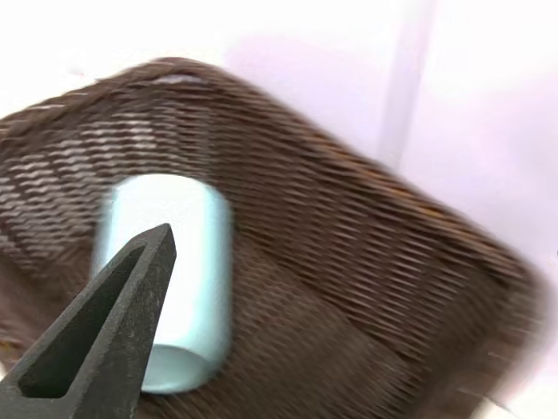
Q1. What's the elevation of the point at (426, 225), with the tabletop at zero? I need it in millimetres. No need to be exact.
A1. 101

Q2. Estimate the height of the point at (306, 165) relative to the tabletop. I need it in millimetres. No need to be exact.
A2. 90

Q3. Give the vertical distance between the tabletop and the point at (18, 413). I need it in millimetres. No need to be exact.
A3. 212

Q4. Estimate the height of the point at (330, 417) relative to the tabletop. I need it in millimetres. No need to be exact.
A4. 0

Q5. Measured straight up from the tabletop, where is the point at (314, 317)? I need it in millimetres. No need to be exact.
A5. 0

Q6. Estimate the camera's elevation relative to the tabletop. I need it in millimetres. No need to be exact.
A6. 281

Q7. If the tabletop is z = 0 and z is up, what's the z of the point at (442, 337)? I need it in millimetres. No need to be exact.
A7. 45

